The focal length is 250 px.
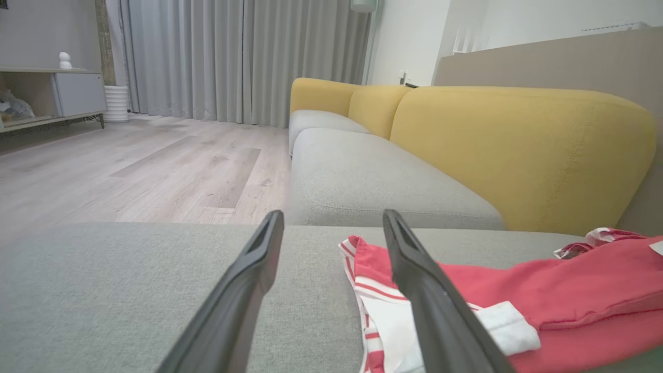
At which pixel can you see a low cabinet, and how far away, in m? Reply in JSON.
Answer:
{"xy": [52, 93], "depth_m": 1.686}

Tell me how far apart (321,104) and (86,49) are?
2318 mm

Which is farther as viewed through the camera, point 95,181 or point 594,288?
point 95,181

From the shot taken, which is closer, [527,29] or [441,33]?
[527,29]

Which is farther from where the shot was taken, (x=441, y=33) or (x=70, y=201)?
(x=441, y=33)

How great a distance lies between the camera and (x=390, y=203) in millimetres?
600

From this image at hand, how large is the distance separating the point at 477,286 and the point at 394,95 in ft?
5.175

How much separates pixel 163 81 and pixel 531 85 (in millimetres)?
3668

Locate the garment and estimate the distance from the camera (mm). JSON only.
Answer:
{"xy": [543, 290], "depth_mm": 249}

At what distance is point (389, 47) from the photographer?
2528 mm

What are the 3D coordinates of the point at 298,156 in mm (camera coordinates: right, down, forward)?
(-130, -163, 1014)

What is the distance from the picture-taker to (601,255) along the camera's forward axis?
0.885 ft

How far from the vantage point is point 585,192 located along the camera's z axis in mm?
606

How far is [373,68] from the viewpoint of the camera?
298.6 centimetres

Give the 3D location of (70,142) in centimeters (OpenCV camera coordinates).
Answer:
(-189.3, -39.9, 175.3)

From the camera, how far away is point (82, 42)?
2227mm

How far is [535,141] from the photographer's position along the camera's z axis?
2.171 feet

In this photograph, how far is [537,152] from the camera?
2.144 feet

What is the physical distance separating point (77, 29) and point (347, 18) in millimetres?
2802
